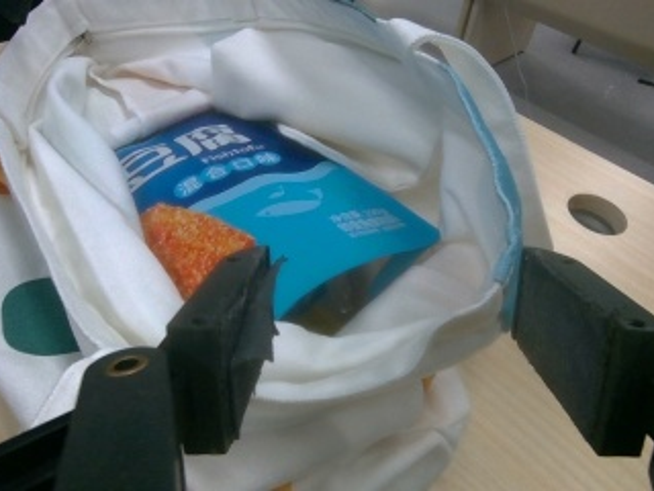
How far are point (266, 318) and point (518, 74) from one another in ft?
7.452

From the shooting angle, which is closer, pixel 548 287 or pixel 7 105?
pixel 548 287

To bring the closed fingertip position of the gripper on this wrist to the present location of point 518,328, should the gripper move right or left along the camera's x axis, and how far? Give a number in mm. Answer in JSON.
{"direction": "right", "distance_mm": 29}

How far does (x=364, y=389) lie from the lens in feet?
0.455

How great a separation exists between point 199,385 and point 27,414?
0.133 meters

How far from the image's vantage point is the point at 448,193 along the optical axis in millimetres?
195

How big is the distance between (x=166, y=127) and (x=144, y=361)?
249mm

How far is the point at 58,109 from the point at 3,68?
0.139ft

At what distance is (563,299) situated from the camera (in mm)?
81

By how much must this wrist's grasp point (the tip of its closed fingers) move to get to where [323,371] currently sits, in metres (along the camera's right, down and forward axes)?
(-0.016, 0.034, 0.031)

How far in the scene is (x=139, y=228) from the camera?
0.675 feet

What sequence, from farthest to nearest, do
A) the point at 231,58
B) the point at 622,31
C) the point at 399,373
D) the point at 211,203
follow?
the point at 622,31 > the point at 231,58 > the point at 211,203 > the point at 399,373

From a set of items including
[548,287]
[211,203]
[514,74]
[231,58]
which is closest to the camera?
[548,287]

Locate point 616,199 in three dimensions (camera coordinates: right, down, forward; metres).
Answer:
(0.256, -0.041, 0.376)

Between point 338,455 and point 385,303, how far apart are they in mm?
62

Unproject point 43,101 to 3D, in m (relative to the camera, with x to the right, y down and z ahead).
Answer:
(-0.153, -0.078, 0.248)

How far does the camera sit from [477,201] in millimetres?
181

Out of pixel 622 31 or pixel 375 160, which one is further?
pixel 622 31

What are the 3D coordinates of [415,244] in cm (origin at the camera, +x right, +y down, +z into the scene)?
(4.1, 0.0, 20.0)

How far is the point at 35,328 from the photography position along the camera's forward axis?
0.637ft

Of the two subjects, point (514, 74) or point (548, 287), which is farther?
point (514, 74)

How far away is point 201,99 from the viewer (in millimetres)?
300

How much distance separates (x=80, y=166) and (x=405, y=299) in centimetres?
16.6

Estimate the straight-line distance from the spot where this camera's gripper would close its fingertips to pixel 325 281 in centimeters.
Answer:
5.9

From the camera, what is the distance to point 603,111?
185.7cm

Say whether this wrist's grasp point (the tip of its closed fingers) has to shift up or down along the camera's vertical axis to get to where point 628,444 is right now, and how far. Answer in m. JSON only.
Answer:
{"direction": "down", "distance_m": 0.027}

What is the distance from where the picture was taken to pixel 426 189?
25.1 centimetres
